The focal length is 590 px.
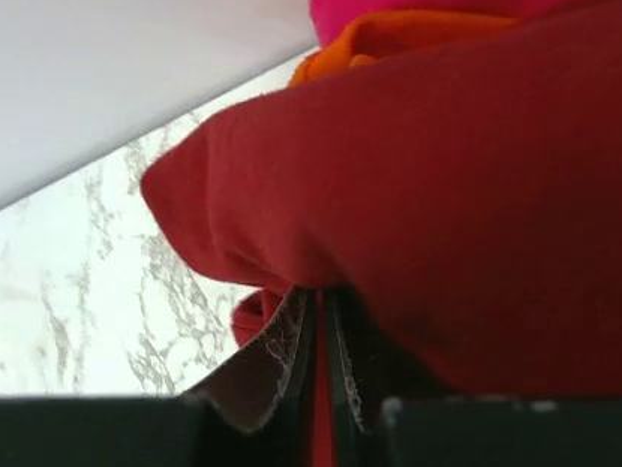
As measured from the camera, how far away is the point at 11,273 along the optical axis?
0.35m

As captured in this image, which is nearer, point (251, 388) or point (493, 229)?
point (251, 388)

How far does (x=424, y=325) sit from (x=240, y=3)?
11.3 cm

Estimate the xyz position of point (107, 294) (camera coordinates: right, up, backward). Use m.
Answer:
(-0.097, -0.029, -0.282)

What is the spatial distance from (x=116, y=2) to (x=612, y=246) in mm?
146

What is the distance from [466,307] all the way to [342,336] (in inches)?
1.36

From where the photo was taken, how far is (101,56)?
0.651 feet

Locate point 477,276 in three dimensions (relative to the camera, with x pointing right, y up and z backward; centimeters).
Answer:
(3.5, -0.9, -12.4)

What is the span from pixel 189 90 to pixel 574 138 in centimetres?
15.9

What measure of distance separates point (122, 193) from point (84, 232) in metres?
0.04

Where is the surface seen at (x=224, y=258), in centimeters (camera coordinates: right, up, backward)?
(-2.2, -0.6, -15.3)

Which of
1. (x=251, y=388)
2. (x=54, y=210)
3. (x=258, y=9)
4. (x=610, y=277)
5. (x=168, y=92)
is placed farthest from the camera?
(x=54, y=210)

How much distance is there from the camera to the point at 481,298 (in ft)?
0.41

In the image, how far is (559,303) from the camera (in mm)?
123

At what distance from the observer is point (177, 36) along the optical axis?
0.19 meters

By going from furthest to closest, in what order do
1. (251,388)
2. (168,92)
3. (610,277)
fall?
1. (168,92)
2. (610,277)
3. (251,388)

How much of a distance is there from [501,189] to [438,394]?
5.7cm

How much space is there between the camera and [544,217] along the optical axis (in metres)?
0.12

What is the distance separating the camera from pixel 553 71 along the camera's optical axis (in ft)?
0.40

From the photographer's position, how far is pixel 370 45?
149mm

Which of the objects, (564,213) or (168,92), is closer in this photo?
(564,213)

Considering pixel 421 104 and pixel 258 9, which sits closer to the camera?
pixel 421 104

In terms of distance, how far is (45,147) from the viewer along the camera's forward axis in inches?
10.96
